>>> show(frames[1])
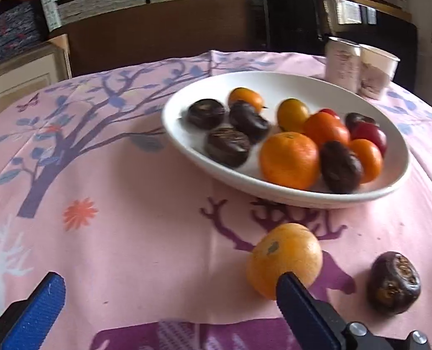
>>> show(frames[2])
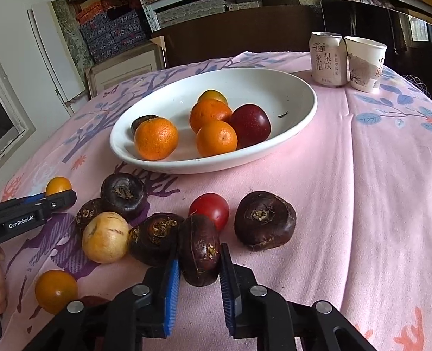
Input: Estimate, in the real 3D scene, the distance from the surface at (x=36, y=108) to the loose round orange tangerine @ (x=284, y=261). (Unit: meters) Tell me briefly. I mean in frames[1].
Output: It comes to 0.492 metres.
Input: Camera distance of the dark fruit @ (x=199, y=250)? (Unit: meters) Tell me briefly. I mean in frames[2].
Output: It's roughly 0.106 metres from the lens.
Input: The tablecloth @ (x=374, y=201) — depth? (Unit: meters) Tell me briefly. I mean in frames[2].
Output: Its depth is about 0.136 metres.
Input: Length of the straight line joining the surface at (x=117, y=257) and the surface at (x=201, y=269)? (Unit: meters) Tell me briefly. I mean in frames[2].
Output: The distance is about 0.076 metres.
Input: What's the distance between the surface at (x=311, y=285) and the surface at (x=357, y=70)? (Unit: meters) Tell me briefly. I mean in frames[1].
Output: Best guess: 0.369 metres.
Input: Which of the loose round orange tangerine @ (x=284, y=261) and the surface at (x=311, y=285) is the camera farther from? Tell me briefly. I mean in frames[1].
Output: The surface at (x=311, y=285) sits farther back.
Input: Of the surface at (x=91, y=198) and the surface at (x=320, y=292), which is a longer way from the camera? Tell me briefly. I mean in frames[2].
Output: It's the surface at (x=91, y=198).
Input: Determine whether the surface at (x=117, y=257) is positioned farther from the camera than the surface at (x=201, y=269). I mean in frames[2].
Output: yes
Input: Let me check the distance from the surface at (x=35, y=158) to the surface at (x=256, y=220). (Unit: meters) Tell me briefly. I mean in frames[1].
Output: Estimated: 0.258 metres.
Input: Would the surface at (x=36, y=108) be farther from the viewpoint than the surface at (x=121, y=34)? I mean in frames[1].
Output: no
